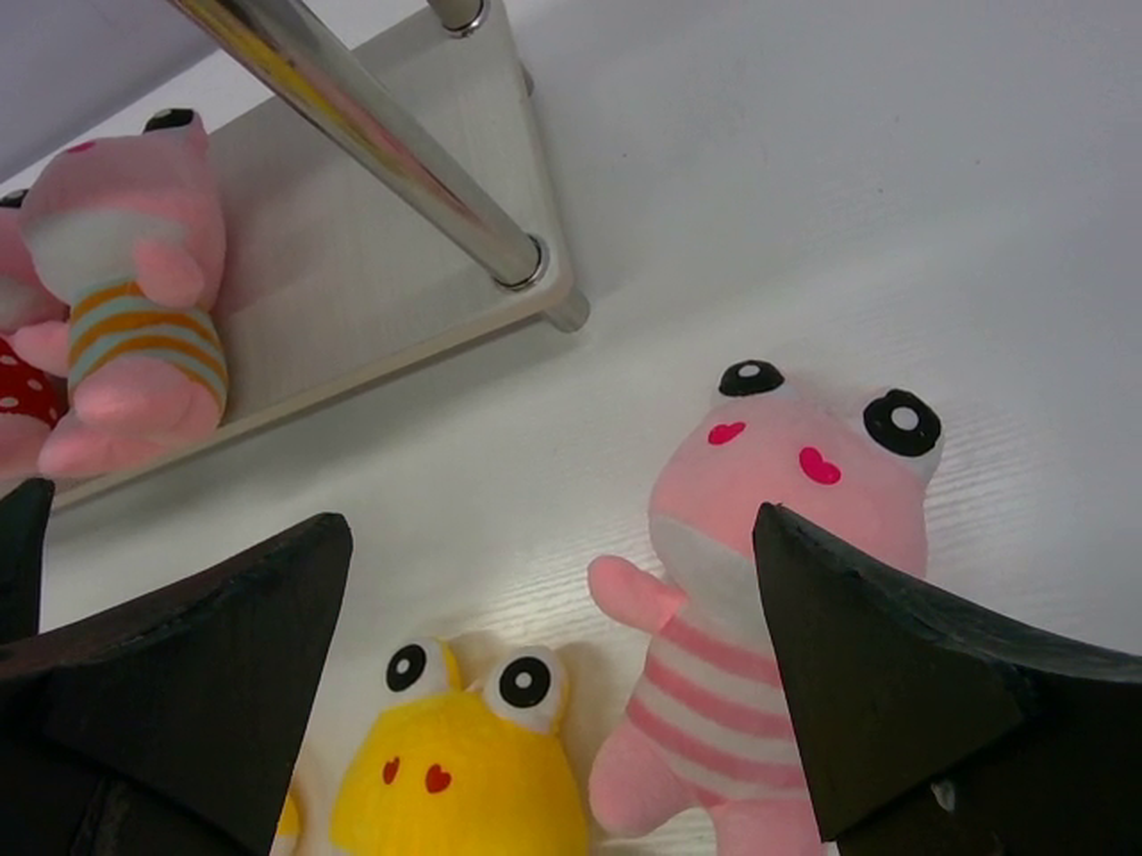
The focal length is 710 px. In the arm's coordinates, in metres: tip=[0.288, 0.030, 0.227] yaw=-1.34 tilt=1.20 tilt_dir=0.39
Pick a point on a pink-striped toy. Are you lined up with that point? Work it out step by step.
Pink-striped toy: pixel (793, 453)
Going straight down, the gripper lands at: (697, 575)
Error right in the image ~ 0.040 m
Error up in the image ~ 0.041 m
Image right, in the arm's axes = (cos(yaw), sin(yaw)) = (cos(-1.34), sin(-1.34)) = (0.229, -0.973)
Image up, in the arm's axes = (-sin(yaw), cos(yaw)) = (0.973, 0.229)
Move = error right * image right + error up * image up = 0.040 * (0.229, -0.973) + 0.041 * (0.973, 0.229) = (0.049, -0.030) m
Goal = tip + move = (0.288, 0.030) + (0.049, -0.030) = (0.337, 0.000) m
Length of the move = sqrt(0.049**2 + (-0.030)**2) = 0.057 m
Lined up (within 0.02 m)? 0.057 >= 0.02, so no
